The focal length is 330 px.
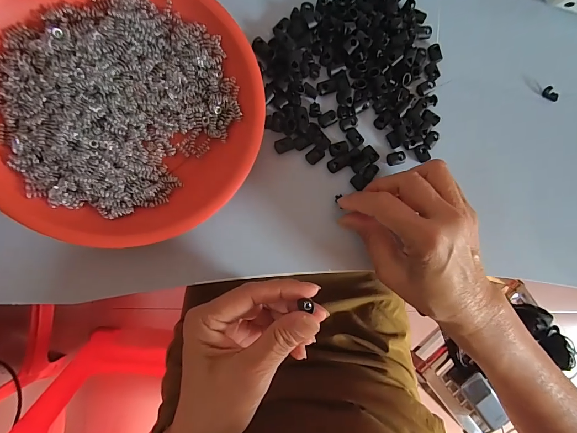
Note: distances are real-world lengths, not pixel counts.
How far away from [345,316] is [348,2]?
33.7cm

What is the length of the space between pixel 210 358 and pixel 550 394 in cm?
26.4

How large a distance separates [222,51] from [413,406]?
0.406 m

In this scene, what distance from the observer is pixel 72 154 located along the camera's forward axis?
0.758 feet

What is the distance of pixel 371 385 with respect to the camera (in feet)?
1.206

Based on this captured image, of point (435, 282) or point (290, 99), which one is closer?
point (435, 282)

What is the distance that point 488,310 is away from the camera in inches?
9.43

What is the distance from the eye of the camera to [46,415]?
554 mm

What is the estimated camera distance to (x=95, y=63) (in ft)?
0.763

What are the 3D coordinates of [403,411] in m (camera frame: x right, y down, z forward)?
(0.128, 0.214, 0.354)

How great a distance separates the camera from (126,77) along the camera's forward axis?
9.47 inches

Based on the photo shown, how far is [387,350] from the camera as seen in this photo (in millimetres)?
392

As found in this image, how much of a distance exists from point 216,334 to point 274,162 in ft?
0.452

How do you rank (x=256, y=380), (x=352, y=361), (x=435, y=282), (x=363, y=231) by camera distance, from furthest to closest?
(x=352, y=361)
(x=363, y=231)
(x=435, y=282)
(x=256, y=380)

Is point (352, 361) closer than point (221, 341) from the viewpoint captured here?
No

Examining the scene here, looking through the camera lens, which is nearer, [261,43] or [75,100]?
[75,100]

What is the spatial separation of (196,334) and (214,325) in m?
0.012

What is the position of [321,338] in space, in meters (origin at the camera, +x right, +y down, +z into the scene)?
(0.041, 0.147, 0.393)

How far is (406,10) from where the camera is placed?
0.275 metres

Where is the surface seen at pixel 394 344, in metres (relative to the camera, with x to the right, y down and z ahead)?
(0.134, 0.161, 0.404)

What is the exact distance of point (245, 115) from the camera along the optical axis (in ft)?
0.816

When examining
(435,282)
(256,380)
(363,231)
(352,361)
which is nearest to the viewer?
(256,380)

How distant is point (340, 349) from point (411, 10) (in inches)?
14.11
